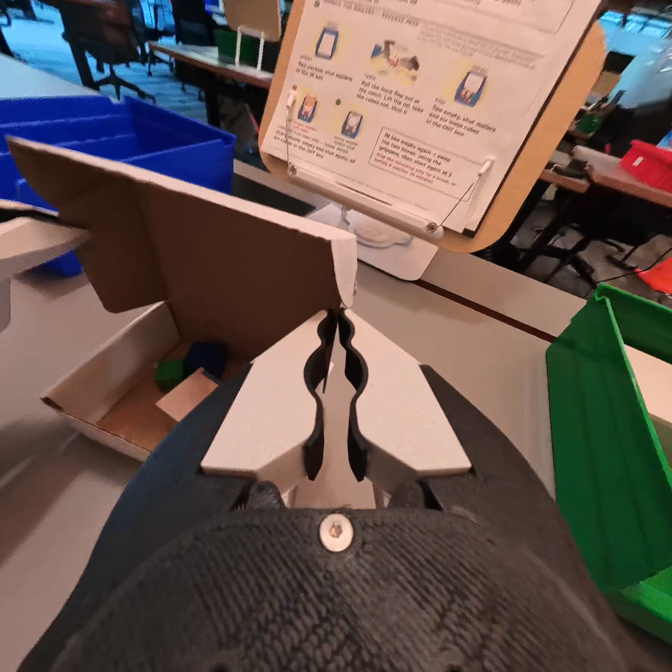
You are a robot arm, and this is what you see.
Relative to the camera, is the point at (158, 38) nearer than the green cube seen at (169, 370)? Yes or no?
no
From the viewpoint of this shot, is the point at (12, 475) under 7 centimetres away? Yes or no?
no
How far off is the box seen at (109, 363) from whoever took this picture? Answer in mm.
204 millimetres
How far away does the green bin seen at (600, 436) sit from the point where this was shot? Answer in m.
0.221 metres
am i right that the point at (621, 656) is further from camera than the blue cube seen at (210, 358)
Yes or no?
no
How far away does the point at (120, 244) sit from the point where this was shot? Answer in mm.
179 millimetres
